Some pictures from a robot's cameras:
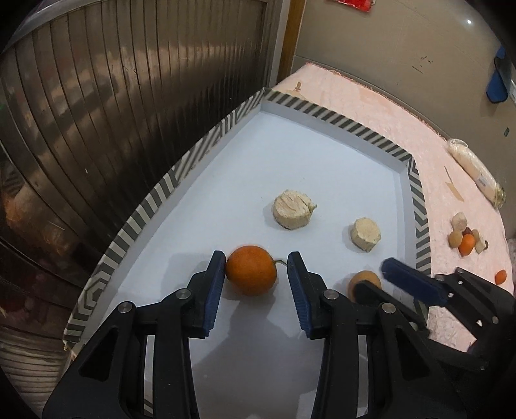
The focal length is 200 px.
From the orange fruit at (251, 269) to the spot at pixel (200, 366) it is 7.7 cm.
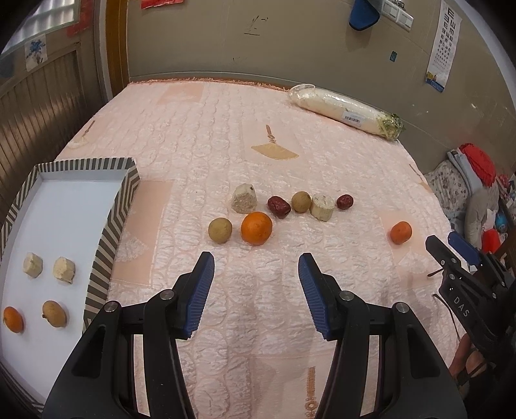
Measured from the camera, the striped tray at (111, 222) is 15.7 cm away.
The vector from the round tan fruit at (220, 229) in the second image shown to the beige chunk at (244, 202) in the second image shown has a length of 4.5 cm.
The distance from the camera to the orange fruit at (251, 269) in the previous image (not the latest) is 10.6 cm.
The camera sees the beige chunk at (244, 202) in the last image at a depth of 21.7 cm.
